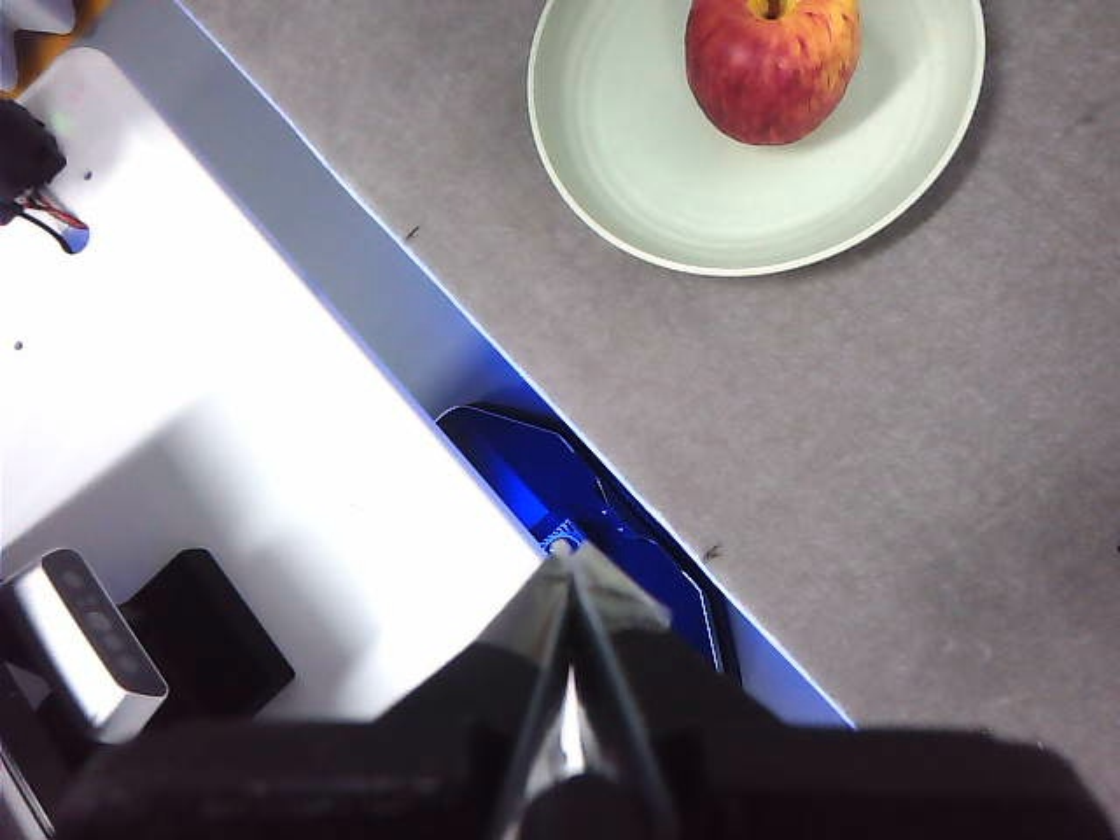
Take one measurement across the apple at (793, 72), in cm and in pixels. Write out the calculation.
True size ≈ 6.6 cm
Opposite edges: (688, 72), (853, 72)
Size in the image = 853 - 688 = 165 px
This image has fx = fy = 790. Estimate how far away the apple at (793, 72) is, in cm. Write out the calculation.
Distance = focal length * true size / size in the image = 790 * 6.6 / 165 = 31.6 cm
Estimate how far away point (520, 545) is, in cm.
37.5
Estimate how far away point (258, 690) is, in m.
0.392
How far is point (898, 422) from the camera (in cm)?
34.4
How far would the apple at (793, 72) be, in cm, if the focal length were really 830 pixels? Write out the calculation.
Distance = focal length * true size / size in the image = 830 * 6.6 / 165 = 33.2 cm
